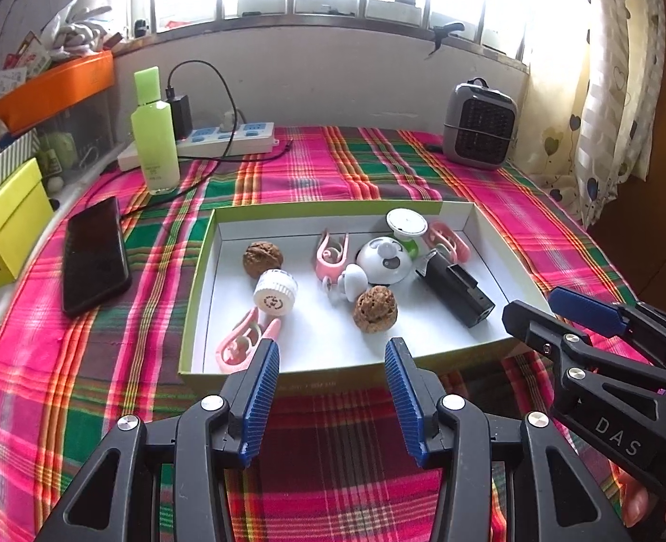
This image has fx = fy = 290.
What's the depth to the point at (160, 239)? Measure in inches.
9.7 inches

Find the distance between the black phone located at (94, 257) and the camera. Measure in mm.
210 millimetres

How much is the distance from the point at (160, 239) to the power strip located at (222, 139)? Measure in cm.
19.8 centimetres

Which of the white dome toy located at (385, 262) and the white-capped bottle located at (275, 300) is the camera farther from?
the white dome toy

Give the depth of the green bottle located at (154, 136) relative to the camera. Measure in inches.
10.2 inches

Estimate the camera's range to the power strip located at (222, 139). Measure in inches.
14.5 inches

